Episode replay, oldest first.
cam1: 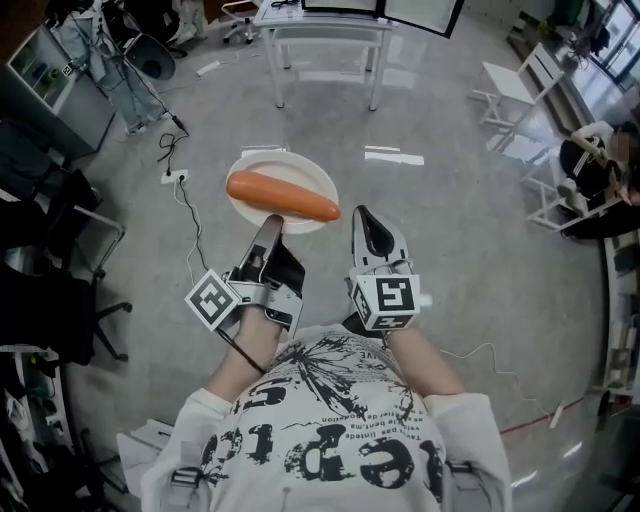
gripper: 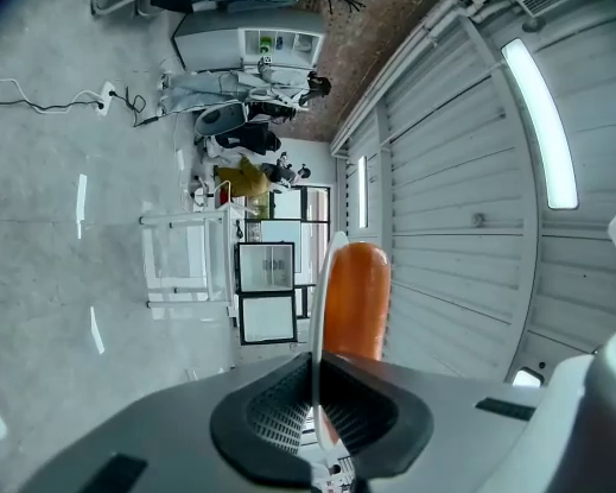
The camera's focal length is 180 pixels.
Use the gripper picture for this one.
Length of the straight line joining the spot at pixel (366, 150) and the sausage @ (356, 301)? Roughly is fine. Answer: 3.8 meters
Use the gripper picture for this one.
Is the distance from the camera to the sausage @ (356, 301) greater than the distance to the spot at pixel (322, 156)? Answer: nope
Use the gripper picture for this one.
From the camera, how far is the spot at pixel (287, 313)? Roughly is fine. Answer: 1.3 meters
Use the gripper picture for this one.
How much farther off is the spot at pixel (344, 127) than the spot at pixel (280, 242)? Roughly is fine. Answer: 1.9 meters
